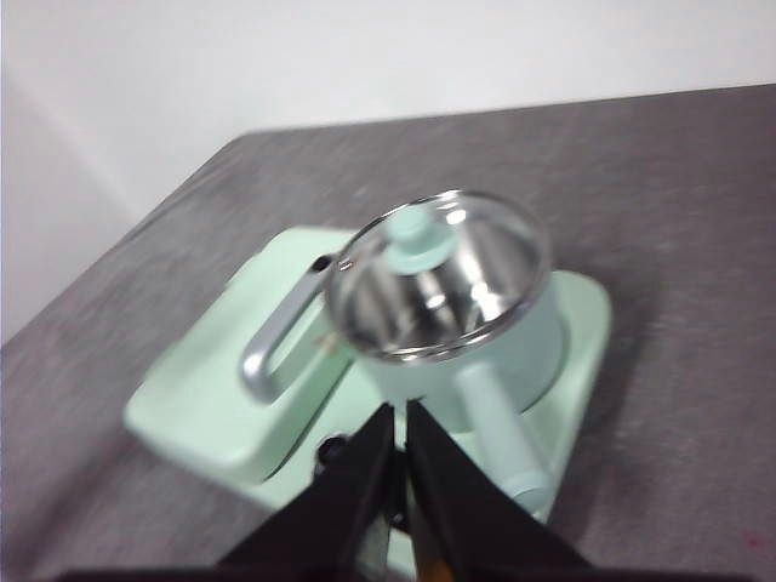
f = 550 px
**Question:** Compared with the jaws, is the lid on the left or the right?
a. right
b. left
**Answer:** a.

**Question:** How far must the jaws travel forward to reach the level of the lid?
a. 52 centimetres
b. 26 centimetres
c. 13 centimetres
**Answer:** b.

